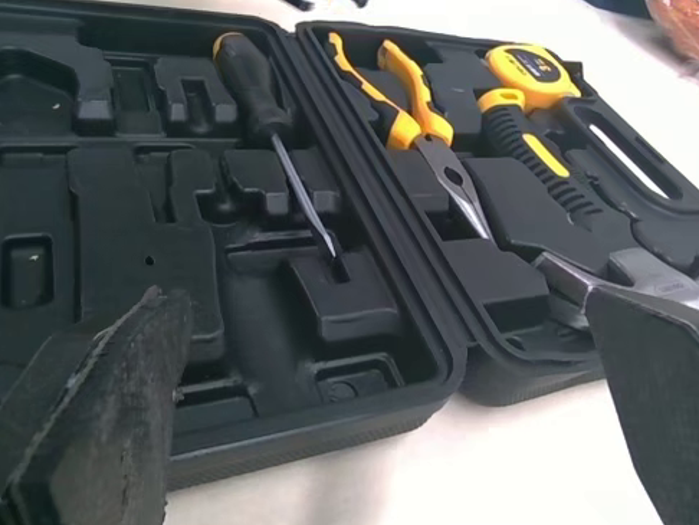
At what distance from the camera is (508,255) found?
8.53 inches

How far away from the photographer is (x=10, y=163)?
199 millimetres

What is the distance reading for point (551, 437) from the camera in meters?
0.195

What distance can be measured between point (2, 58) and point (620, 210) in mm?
282

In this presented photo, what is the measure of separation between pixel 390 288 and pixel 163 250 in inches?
2.98

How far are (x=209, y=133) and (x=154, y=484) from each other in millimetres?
182

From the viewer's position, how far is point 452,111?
0.287 m

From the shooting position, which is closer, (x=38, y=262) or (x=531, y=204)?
(x=38, y=262)

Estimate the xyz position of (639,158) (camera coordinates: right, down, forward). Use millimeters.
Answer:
(163, -58, 312)

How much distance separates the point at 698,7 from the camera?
49.8cm

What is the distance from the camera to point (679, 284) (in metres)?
0.229

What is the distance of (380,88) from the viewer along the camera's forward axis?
28.8 centimetres

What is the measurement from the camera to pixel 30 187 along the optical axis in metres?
0.191

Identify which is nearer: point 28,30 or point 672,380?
point 672,380

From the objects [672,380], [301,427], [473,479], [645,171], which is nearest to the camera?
[672,380]

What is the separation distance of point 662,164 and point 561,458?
0.634ft

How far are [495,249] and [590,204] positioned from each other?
7.1cm

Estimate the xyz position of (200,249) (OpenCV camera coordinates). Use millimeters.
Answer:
(-48, -4, 182)

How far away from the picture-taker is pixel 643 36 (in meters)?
0.568

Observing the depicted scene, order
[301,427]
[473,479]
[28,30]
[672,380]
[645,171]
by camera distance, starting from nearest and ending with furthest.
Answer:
[672,380] → [301,427] → [473,479] → [28,30] → [645,171]

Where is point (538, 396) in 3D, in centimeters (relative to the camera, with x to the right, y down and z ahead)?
(6.5, 4.6, 19.6)
